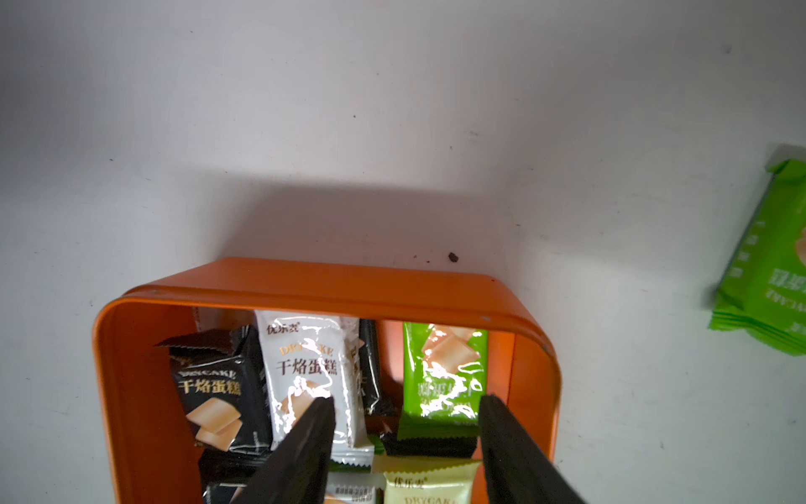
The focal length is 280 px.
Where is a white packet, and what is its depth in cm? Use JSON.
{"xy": [309, 345], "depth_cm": 13.3}
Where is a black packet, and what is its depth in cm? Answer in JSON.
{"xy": [216, 358], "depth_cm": 13.3}
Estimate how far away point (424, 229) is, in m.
0.150
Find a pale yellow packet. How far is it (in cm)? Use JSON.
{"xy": [421, 478], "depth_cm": 14.2}
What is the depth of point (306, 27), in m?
0.137
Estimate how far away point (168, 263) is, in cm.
16.3
